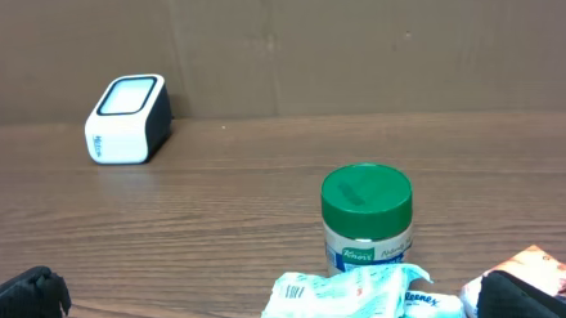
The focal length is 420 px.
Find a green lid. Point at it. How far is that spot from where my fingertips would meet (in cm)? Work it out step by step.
Where the fingertips would meet: at (278, 290), depth ≈ 9.5 cm
Green lid: at (367, 189), depth ≈ 29.8 cm
Ahead = object depth - fingertip depth = 29.8 - 9.5 = 20.3 cm
Right of the fingertips ≈ 6.3 cm
Down from the fingertips ≈ 0.3 cm
Total distance = √(ahead² + right² + down²) = √(20.3² + 6.3² + 0.3²) = 21.3 cm
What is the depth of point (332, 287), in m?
0.288
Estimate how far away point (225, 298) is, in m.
0.334
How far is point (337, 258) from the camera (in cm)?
30.0
